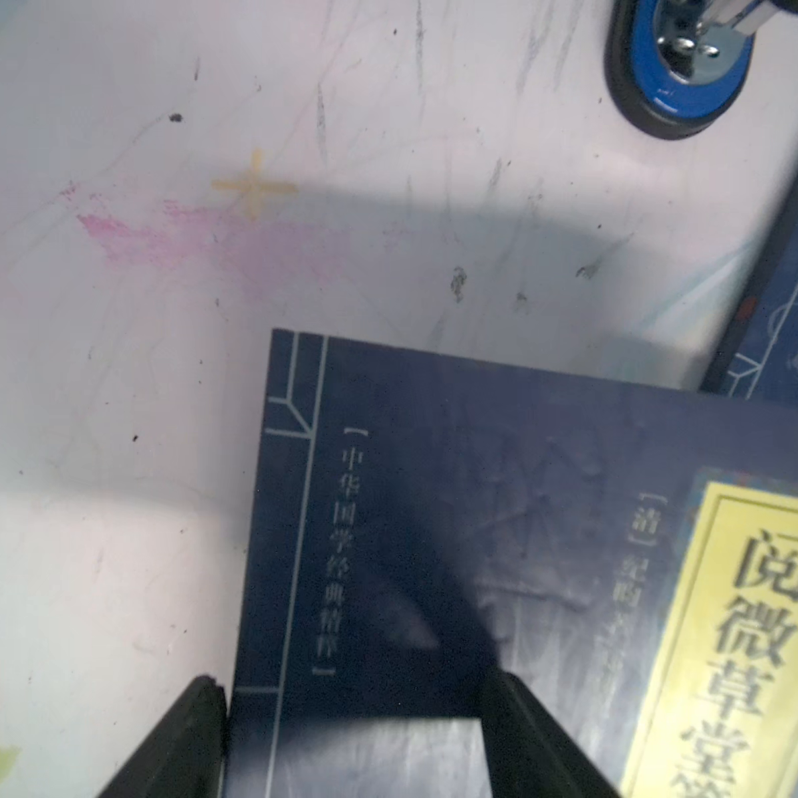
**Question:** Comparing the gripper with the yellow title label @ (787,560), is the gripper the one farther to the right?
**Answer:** No.

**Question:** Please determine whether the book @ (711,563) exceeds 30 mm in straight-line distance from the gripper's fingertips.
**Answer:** Yes.

